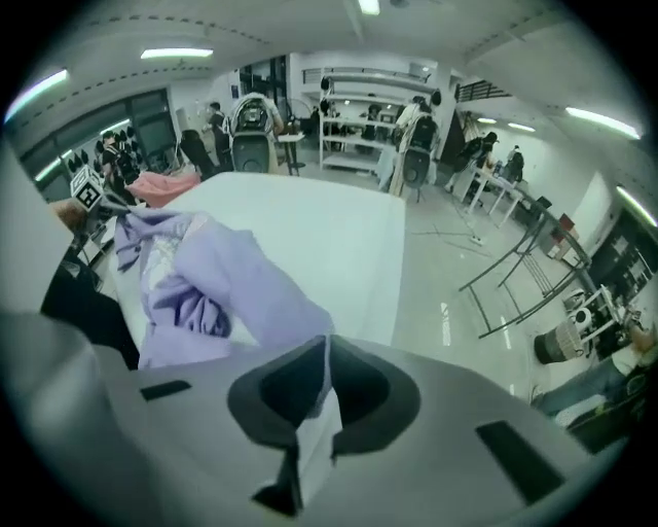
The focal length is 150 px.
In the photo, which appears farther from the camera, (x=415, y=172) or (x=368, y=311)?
(x=415, y=172)

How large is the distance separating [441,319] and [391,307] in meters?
1.147

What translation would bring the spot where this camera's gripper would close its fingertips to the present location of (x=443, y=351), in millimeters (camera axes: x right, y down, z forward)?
(801, 569, 719)

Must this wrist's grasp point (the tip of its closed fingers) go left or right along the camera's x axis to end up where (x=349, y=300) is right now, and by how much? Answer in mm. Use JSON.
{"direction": "right", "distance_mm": 38}

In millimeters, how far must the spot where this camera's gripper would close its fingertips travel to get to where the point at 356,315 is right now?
109

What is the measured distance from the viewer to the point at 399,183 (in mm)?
1866

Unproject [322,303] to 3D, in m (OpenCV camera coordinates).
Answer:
(-0.007, 0.060, 0.215)

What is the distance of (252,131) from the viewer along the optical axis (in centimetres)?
108.6

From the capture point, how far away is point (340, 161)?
2970 mm

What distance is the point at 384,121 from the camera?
7.052ft

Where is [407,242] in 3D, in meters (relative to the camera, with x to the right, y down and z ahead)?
(0.844, -0.191, 1.522)

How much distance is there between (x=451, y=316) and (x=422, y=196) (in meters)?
2.135

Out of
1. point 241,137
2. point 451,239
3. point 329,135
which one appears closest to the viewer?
point 241,137

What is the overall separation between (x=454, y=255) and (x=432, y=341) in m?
1.043

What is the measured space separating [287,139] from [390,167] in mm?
1405

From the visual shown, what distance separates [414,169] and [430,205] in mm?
807

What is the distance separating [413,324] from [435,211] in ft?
6.129

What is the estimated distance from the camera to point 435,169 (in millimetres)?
1715

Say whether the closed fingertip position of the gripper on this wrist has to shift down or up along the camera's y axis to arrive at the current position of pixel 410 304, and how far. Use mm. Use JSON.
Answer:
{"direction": "down", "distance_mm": 276}

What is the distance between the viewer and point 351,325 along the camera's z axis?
0.193 meters

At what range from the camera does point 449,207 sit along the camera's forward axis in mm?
2129

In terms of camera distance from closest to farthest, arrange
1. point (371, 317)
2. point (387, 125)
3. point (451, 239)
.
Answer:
point (371, 317) < point (451, 239) < point (387, 125)

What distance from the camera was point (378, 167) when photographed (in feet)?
7.601

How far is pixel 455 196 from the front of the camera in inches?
98.98

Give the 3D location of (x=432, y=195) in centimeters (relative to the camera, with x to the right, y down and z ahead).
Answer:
(189.6, -118.3, 237.6)

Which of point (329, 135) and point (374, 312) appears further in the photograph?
point (329, 135)

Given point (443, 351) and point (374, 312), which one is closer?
point (374, 312)
